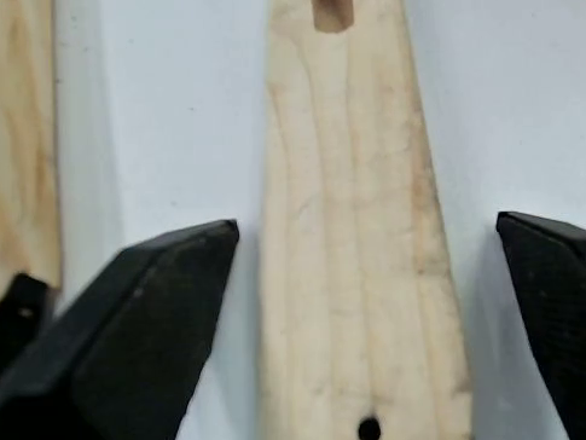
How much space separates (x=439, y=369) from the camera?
6.5 centimetres

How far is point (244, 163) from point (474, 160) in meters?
0.07

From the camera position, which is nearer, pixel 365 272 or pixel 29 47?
pixel 365 272

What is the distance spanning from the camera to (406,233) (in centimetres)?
7.5

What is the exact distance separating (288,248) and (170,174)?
2.11 inches

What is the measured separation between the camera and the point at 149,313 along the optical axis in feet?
0.23

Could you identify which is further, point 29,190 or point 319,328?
point 29,190

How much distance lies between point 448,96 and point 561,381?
0.08 meters

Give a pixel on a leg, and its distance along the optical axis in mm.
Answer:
[347,120], 87 mm

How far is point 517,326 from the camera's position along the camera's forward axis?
0.09m

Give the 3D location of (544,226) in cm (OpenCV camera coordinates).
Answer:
(5.5, 0.2, 7.3)

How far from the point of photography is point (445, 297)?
69mm

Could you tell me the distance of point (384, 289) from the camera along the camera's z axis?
7.3 centimetres

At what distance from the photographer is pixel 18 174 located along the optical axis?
0.10 metres

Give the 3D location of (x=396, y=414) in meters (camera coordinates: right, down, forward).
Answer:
(0.019, 0.035, 0.064)

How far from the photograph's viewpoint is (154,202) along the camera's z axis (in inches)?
4.51
